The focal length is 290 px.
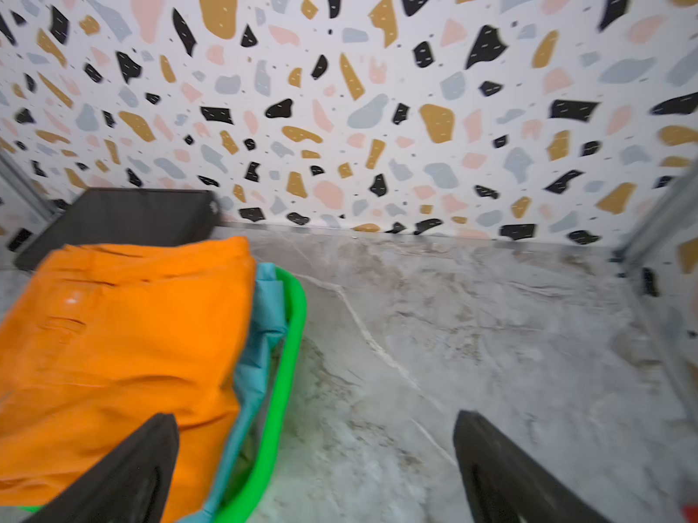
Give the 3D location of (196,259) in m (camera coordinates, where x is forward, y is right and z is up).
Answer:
(0.321, -0.176, 0.002)

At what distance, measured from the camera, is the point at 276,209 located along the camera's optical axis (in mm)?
576

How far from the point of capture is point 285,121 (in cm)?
45.0

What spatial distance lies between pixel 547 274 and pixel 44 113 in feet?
2.957

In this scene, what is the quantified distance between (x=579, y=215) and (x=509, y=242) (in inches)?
3.89

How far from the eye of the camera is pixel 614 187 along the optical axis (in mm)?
461

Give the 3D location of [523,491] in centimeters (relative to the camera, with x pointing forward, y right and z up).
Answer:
(7.1, 3.9, -4.9)

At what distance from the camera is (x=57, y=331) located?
29.5 cm

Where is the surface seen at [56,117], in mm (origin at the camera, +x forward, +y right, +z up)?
(483, -539, 248)

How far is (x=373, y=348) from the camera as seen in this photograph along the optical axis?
1.363ft

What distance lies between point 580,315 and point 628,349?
0.186 ft

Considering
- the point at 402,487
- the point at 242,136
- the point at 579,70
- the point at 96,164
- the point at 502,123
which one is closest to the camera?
the point at 402,487

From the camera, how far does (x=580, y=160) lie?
44.1cm

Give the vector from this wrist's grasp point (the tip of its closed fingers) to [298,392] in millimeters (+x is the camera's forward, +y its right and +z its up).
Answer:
(283, -58, -109)

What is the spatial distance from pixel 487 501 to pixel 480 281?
42.9 centimetres

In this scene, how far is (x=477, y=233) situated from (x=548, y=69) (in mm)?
244

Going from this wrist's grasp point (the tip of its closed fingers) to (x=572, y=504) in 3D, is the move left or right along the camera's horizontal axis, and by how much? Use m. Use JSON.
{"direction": "right", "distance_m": 0.055}

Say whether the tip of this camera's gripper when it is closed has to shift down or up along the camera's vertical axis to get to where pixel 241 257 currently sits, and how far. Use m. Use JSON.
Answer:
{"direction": "up", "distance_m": 0.055}

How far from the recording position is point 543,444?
13.51 inches

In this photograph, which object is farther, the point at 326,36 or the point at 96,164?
the point at 96,164

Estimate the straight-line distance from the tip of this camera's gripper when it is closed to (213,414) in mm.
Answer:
209

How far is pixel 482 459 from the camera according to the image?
8.7 cm

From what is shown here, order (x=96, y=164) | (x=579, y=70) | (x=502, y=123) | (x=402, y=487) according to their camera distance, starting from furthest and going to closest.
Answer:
(x=96, y=164), (x=502, y=123), (x=579, y=70), (x=402, y=487)

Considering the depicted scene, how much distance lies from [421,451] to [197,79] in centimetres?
55.4

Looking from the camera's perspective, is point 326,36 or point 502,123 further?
point 502,123

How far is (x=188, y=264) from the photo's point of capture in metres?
0.321

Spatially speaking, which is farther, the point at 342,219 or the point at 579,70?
the point at 342,219
